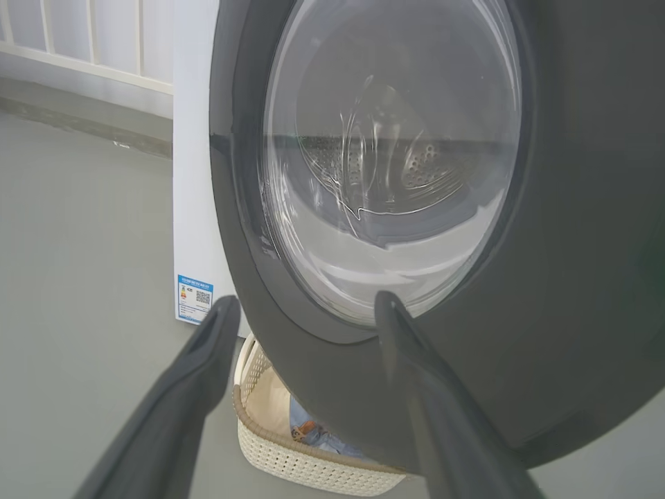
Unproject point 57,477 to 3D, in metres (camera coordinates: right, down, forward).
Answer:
(-0.358, 0.298, 0.420)

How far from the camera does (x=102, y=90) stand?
52.81 inches

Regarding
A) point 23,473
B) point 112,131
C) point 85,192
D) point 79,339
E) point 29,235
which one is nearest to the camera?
point 23,473

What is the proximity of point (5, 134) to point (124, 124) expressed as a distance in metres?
0.394

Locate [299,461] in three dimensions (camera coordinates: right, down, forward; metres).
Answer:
(-0.042, 0.267, 0.434)

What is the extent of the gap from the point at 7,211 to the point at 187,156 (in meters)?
0.690

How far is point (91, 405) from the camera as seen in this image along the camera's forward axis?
0.504m

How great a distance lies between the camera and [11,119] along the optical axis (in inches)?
48.44

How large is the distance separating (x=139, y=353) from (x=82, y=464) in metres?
0.187

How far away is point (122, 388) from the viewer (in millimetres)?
538

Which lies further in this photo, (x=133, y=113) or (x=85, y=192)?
(x=133, y=113)

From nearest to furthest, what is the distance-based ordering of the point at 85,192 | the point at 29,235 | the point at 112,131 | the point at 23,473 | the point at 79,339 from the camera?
the point at 23,473 → the point at 79,339 → the point at 29,235 → the point at 85,192 → the point at 112,131

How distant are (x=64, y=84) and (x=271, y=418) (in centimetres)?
162.7

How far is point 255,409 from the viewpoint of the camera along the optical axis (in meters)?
0.513

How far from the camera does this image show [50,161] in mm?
1044

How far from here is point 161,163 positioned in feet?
4.005

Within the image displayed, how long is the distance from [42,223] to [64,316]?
343 millimetres

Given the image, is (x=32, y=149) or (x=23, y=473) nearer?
(x=23, y=473)

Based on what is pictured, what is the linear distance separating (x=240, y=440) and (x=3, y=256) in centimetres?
65.9

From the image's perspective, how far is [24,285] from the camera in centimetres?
64.0

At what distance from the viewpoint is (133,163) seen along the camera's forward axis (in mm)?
1171

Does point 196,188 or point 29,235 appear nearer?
point 196,188

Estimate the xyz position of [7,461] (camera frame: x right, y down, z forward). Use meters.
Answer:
(-0.427, 0.279, 0.415)
